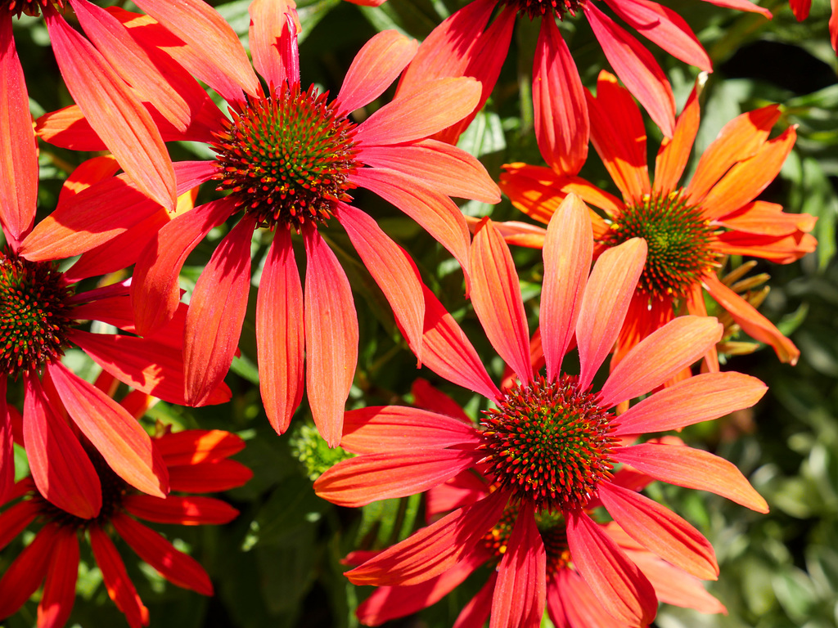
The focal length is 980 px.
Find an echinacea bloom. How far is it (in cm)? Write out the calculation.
Pixel: (676, 210)
Opposite edges: (546, 152), (787, 263)
Apparent size = sqrt((787 - 546)**2 + (263 - 152)**2) = 265 px
Real size ~ 6.0 cm
Distance from the camera = focal length * real size / apparent size = 980 * 6.0 / 265 = 22.2 cm
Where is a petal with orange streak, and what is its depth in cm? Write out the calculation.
Pixel: (280, 333)
Opposite edges: (280, 229), (280, 432)
Apparent size = 432 - 229 = 203 px
Real size ~ 4.0 cm
Distance from the camera = focal length * real size / apparent size = 980 * 4.0 / 203 = 19.3 cm
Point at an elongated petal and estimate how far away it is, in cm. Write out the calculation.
Pixel: (328, 337)
Opposite edges: (315, 230), (334, 446)
Apparent size = sqrt((334 - 315)**2 + (446 - 230)**2) = 217 px
Real size ~ 4.2 cm
Distance from the camera = focal length * real size / apparent size = 980 * 4.2 / 217 = 19.0 cm
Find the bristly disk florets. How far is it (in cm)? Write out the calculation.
Pixel: (286, 159)
Opposite edges: (214, 177), (353, 140)
Apparent size = sqrt((353 - 214)**2 + (177 - 140)**2) = 144 px
Real size ~ 2.8 cm
Distance from the camera = focal length * real size / apparent size = 980 * 2.8 / 144 = 19.1 cm
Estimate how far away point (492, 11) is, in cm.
21.1
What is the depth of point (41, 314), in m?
0.20
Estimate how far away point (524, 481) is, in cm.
19.9
